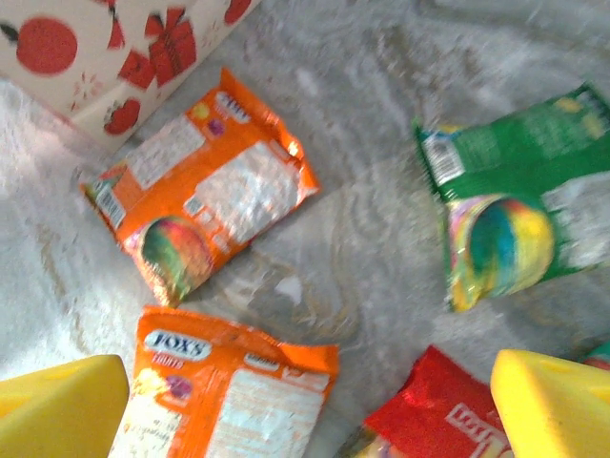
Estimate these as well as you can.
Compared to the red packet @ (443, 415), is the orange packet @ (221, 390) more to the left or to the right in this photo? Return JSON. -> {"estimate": "left"}
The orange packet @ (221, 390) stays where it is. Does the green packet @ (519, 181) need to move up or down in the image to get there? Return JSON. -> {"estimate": "down"}
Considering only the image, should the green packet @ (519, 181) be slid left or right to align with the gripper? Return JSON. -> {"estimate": "left"}
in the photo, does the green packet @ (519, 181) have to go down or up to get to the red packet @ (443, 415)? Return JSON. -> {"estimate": "down"}
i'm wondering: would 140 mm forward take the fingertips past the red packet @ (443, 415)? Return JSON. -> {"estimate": true}
